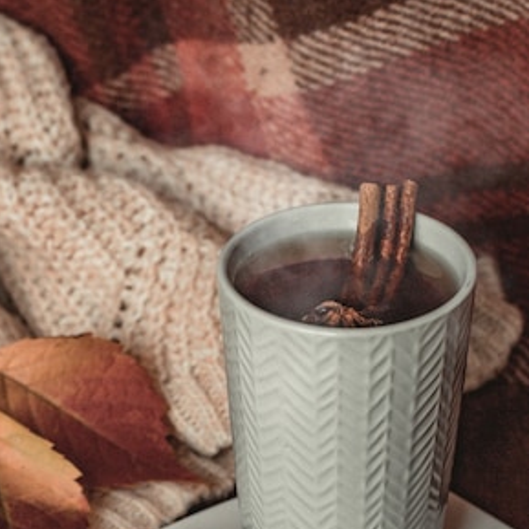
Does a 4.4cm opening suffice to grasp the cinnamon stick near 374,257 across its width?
Yep
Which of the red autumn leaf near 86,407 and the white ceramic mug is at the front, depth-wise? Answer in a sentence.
The white ceramic mug sits closer.
